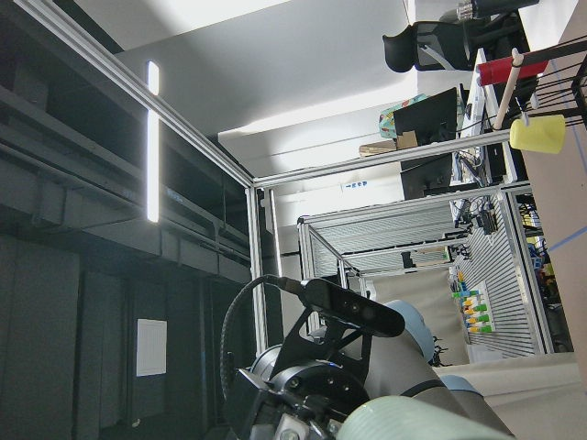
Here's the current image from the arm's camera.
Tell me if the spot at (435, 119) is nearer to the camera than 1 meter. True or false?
False
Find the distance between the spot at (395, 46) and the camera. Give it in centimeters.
289.2 centimeters
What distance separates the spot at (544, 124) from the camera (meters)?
0.795 meters
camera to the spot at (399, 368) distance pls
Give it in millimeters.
394 millimeters
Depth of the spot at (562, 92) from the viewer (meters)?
0.952 meters
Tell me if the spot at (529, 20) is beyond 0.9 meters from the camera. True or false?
True
